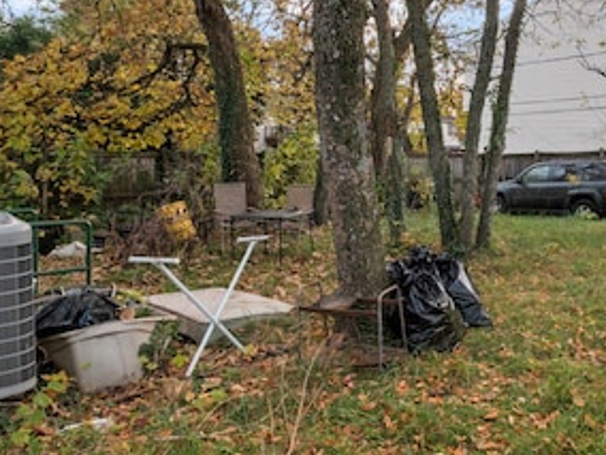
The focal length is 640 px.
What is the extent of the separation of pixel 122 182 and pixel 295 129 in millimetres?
4129

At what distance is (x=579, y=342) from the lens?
4265mm

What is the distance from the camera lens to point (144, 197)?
1021cm

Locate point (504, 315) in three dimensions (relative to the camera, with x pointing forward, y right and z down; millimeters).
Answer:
(5046, 1651, 721)

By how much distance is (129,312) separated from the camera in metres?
5.33

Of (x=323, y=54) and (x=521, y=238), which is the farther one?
(x=521, y=238)

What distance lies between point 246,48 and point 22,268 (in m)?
9.08

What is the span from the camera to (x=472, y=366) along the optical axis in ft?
12.9

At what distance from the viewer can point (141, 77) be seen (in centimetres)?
1010

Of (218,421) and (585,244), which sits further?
(585,244)

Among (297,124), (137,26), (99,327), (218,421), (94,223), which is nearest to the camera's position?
(218,421)

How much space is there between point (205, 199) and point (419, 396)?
222 inches

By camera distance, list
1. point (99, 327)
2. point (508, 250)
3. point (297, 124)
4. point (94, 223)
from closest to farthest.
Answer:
1. point (99, 327)
2. point (508, 250)
3. point (94, 223)
4. point (297, 124)

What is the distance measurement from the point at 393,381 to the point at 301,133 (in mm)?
9344

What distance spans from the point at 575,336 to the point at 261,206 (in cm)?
537

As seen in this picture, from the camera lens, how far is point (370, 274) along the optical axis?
4.29 m

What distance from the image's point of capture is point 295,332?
487 cm

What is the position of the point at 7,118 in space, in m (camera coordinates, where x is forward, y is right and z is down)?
(9.03, -3.58, -1.42)

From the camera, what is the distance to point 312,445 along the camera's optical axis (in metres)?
3.20

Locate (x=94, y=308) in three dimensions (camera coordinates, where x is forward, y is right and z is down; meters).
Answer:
(4.37, -1.21, 0.48)

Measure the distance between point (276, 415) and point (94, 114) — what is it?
727 cm

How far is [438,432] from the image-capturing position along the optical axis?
3.18 metres

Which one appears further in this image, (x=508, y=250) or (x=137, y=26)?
(x=137, y=26)
